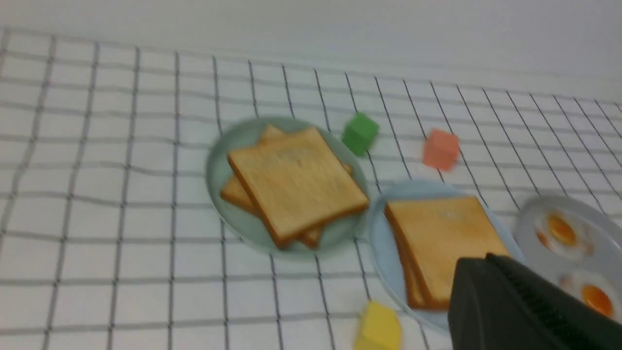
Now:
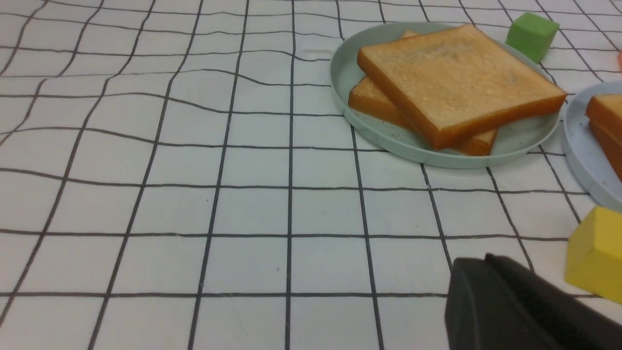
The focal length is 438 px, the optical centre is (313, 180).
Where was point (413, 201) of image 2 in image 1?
[261, 289]
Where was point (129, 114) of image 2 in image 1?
[34, 211]
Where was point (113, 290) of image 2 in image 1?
out of view
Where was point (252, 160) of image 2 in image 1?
[142, 253]
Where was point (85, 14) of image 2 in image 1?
out of view
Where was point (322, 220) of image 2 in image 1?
[194, 306]
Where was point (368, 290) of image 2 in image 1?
out of view
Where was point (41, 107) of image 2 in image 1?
out of view
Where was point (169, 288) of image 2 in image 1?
out of view
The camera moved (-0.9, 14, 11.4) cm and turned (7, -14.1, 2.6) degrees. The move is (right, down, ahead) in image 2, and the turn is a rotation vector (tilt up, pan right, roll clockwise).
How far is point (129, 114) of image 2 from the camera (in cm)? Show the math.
In image 1: (34, 211)
Lens distortion: small
Corrected for the turn = (34, 211) rotated by (-7, 14.1, -2.6) degrees = (167, 268)
Disparity in y = 268 − 114 = 154 px
Pixels from centre = 268 − 180 = 88 px
Depth = (focal length × move down − pixels from centre × move ahead) ÷ disparity = (438 × 14 − 88 × 11.4) ÷ 154 = (6132 − 1003.2) ÷ 154 = 5128.8 ÷ 154 = 33.3 cm
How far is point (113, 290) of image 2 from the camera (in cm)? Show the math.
In image 1: out of view, so can't triangulate
Depth by eye ≈ 23.8 cm
